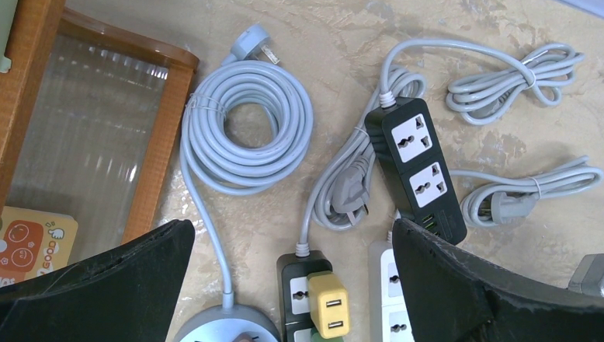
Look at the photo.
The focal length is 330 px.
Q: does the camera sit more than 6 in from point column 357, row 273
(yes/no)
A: yes
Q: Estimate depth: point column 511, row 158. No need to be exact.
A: 15 in, roughly.
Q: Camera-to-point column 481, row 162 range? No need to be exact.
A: Estimated at 15 in.
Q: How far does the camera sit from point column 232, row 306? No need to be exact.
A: Approximately 12 in.
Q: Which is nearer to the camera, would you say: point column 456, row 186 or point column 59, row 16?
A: The nearer one is point column 59, row 16.
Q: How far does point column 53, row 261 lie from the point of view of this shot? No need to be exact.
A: Somewhere near 11 in.
